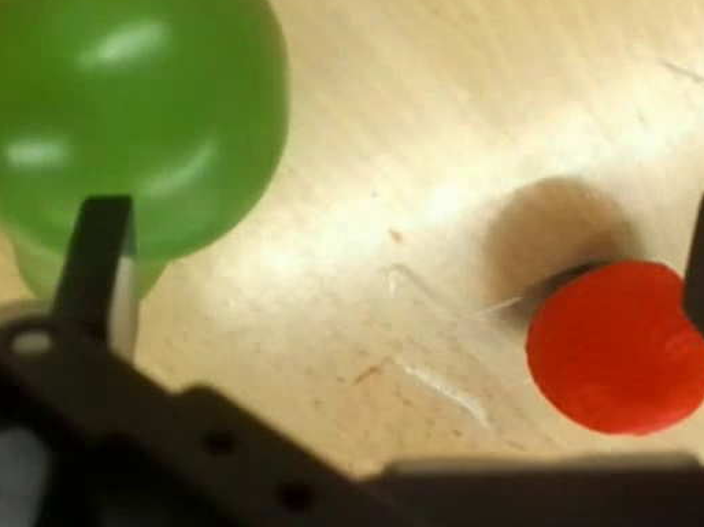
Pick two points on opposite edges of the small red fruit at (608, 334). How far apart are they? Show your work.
Real size ≈ 4.1 cm
Endpoints: (580, 275), (655, 433)
Size in the image = sqrt((655 - 580)^2 + (433 - 275)^2) = 175 px
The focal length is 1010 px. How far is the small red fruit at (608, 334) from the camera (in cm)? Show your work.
Distance = focal length * real size / size in the image = 1010 * 4.1 / 175 = 23.7 cm
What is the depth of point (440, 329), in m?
0.274
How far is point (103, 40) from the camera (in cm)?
15.7
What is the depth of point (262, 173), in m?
0.181
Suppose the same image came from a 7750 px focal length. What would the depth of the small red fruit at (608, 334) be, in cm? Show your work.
Distance = focal length * real size / size in the image = 7750 * 4.1 / 175 = 181.6 cm
